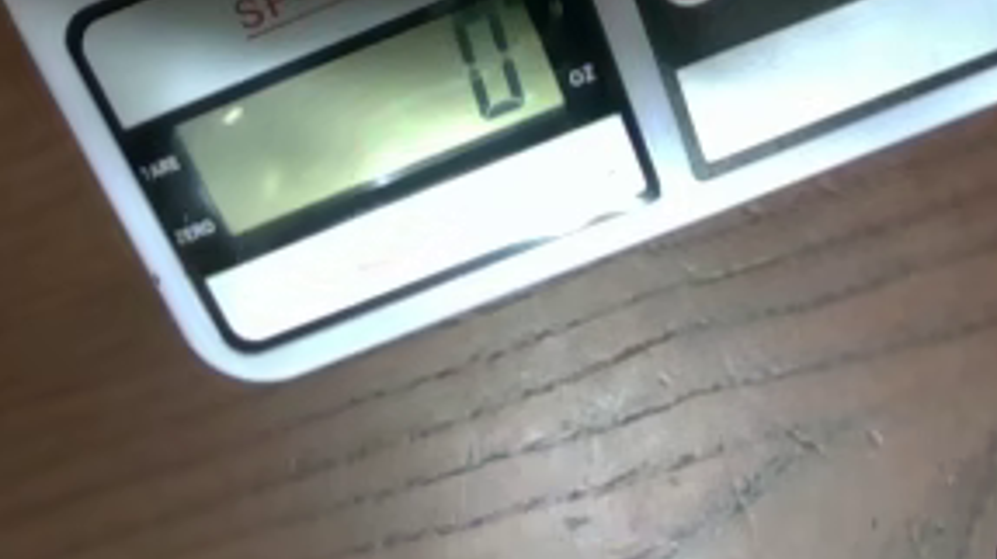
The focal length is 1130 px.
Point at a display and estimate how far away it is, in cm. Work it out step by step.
Position in the image: (453, 81)
Edges: (205, 185), (542, 45)
Apparent size = √((542 − 205)² + (185 − 45)²) = 365 px
Physical size ≈ 5.1 cm
Depth = focal length × physical size ÷ apparent size = 1130 × 5.1 ÷ 365 = 15.8 cm
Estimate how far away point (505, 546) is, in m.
0.194
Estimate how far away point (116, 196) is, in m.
0.159
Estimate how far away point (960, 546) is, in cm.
19.5
